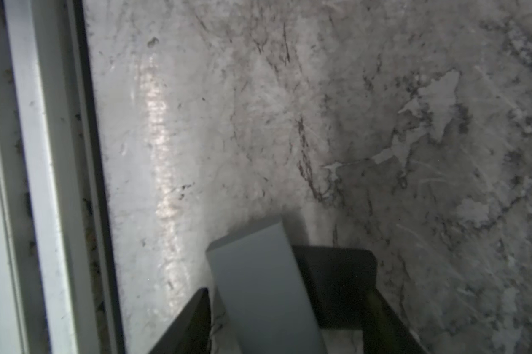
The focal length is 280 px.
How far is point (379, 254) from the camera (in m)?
0.113
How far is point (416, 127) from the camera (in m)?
0.112
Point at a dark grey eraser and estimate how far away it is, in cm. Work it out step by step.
Position in the image: (279, 308)
Opposite edges: (228, 317), (305, 289)
Span in pixels = √((305 - 228)² + (317 - 289)²) = 82 px
Real span ≈ 2.6 cm
Distance from the camera = focal length × real span / span in pixels = 280 × 2.6 / 82 = 8.9 cm
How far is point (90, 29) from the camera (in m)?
0.101
